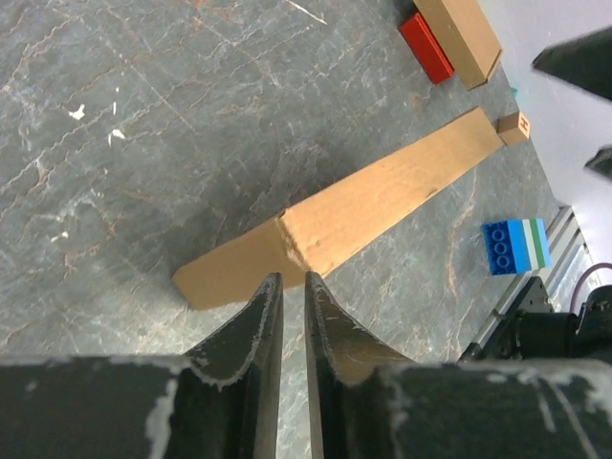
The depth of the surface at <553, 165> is 68cm.
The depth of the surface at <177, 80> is 29cm.
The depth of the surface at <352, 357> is 8cm.
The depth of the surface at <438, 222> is 46cm.
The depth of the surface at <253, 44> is 34cm.
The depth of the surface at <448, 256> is 46cm.
